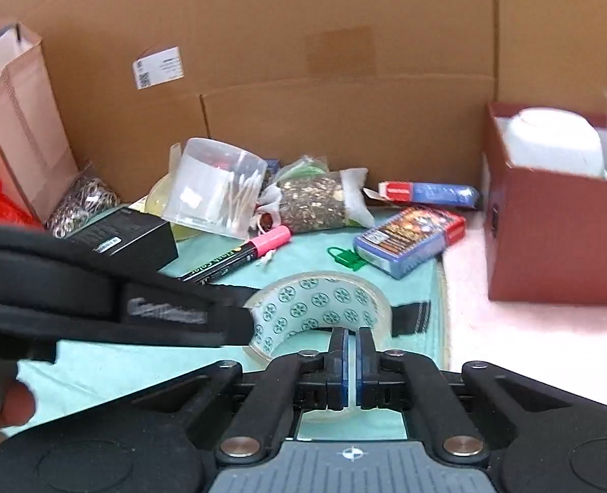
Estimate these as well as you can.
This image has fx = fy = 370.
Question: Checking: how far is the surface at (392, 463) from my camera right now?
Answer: approx. 5.2 centimeters

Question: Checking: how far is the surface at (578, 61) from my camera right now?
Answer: approx. 27.4 centimeters

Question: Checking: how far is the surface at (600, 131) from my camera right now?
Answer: approx. 28.5 centimeters

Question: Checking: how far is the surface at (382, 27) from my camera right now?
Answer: approx. 33.1 centimeters

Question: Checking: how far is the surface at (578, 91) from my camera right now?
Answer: approx. 29.1 centimeters

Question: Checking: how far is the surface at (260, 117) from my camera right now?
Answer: approx. 42.5 centimeters

